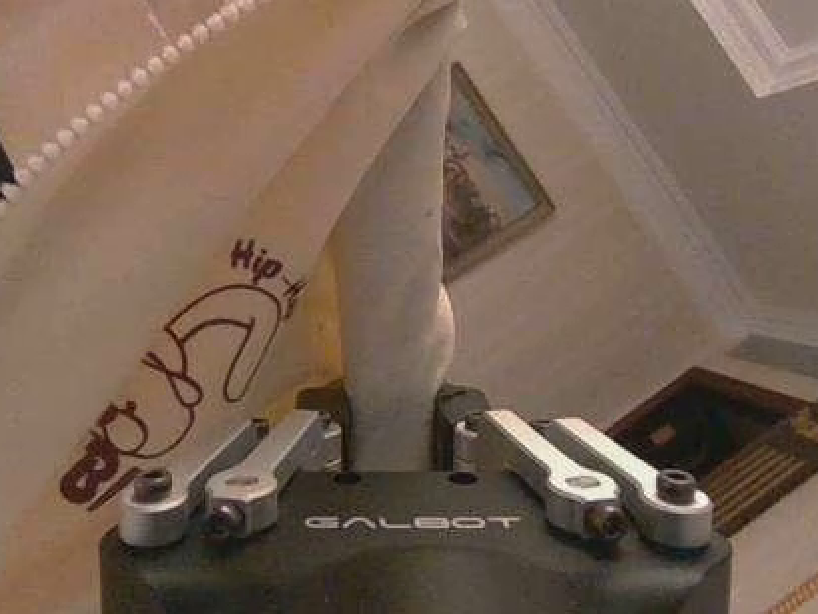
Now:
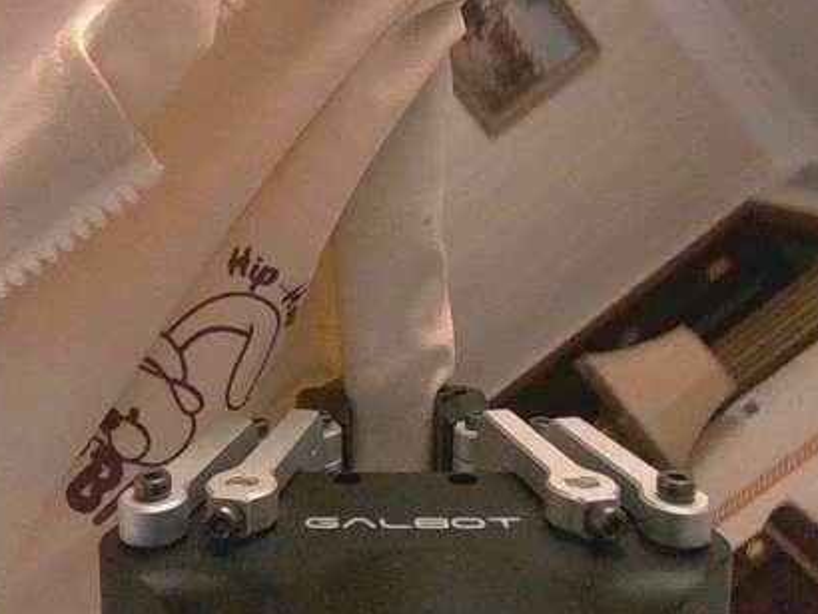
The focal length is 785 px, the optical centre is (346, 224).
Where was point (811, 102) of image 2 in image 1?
[753, 276]
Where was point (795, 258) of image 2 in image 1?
[737, 431]
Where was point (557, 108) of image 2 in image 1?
[510, 262]
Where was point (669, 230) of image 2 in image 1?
[615, 392]
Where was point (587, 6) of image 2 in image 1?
[543, 167]
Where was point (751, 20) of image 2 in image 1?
[697, 194]
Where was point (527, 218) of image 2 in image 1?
[475, 368]
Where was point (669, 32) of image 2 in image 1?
[620, 199]
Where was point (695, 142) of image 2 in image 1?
[643, 306]
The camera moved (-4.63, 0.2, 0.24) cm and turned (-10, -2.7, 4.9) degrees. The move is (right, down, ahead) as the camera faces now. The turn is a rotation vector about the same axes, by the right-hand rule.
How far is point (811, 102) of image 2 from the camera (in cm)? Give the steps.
Same point in image 1: (753, 276)
Lens distortion: small
With the camera's turn undone = (753, 276) rotated by (10, 2.7, -4.9) degrees = (802, 100)
Disparity in x = 802 - 811 = -9 px, too small to triangulate
Estimated depth ≈ 335.3 cm
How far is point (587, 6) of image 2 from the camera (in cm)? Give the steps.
Same point in image 1: (543, 167)
Lens distortion: small
With the camera's turn undone = (543, 167) rotated by (10, 2.7, -4.9) degrees = (578, 5)
Disparity in x = 578 - 587 = -9 px, too small to triangulate
Estimated depth ≈ 345.8 cm
